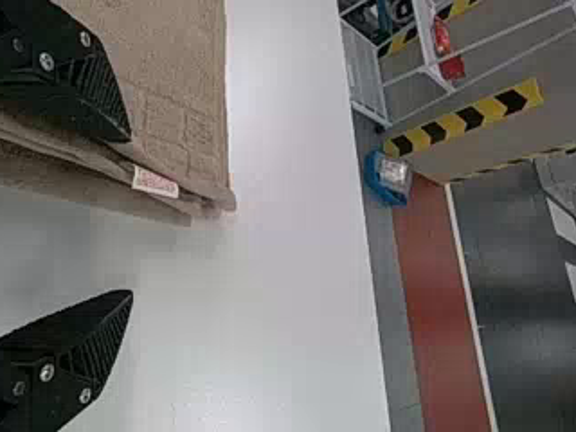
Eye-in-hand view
Estimate the camera's range to the spot at pixel 378,44. Report lengths in meters. Digits only. 2.49
how far behind the spot at pixel 42,261, depth-wise, is the spot at pixel 431,141? Report lengths in meters. Digits only. 1.94
What's the range from the camera to the spot at pixel 373,204? Report lengths in meters. Digits only. 2.16
Estimate the camera's range to the spot at pixel 258,274. Report lengths in meters. Digits only. 0.30
